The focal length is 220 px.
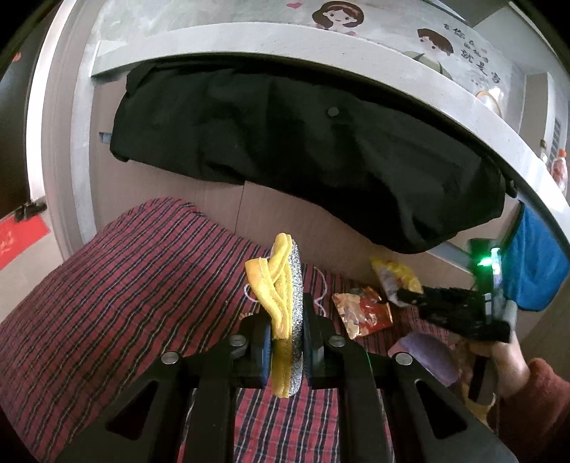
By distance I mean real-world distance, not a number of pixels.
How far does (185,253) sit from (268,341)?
0.797ft

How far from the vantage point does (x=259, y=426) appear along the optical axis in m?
0.131

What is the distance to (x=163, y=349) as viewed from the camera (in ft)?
0.538

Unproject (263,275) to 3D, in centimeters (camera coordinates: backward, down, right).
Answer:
(-8.9, 1.4, -0.9)

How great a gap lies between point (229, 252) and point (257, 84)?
240 mm

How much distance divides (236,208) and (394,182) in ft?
0.772

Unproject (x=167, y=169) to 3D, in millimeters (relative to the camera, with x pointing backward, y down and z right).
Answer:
(-297, -112, -186)

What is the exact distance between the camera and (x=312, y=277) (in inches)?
12.47

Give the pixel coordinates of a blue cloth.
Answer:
[534, 270]

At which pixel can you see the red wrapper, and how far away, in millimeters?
[363, 313], 259 millimeters

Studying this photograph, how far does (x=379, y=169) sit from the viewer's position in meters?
0.212

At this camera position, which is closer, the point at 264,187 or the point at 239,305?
the point at 239,305

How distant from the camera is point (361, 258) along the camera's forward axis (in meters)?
0.322

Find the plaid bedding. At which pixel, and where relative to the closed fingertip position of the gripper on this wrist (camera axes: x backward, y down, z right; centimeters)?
(125,302), offset (-5.6, 3.3, -17.6)

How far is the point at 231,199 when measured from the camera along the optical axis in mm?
336

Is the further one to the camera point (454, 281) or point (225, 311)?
point (454, 281)

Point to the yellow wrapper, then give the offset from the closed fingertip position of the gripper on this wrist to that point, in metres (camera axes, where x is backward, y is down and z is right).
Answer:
[391,274], offset (-0.152, 0.013, 0.151)

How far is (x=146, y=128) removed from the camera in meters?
0.264

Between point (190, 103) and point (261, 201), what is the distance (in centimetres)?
18.8

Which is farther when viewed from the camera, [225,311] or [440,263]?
[440,263]

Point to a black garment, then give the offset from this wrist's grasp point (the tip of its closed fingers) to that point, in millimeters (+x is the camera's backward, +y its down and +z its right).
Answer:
(302, 153), offset (-118, -139, 21)

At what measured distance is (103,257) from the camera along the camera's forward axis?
0.713 feet
